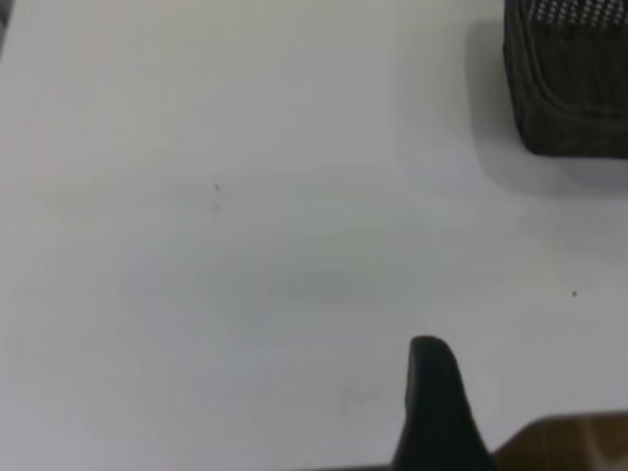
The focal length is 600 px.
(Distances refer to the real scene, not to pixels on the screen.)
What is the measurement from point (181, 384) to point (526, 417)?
242 millimetres

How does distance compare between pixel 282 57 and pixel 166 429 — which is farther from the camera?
pixel 282 57

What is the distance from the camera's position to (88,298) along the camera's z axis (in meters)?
0.467

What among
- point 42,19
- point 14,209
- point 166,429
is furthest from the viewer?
point 42,19

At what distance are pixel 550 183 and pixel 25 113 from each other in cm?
48.2

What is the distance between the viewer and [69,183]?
52.6 centimetres

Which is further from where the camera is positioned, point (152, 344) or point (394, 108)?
point (394, 108)

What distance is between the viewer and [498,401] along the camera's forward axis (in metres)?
0.424

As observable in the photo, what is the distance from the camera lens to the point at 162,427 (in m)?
0.415

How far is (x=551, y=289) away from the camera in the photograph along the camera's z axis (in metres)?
0.470

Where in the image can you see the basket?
(569, 99)

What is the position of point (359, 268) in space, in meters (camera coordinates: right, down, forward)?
(0.031, 0.021, 0.481)

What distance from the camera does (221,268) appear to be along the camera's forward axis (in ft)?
1.580

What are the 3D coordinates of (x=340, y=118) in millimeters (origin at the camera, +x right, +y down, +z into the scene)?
(19, -117, 565)

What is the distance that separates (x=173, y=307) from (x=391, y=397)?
0.178 metres

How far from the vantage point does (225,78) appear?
1.937 feet

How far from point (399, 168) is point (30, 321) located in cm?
32.4

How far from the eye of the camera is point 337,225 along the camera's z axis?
50.3 centimetres
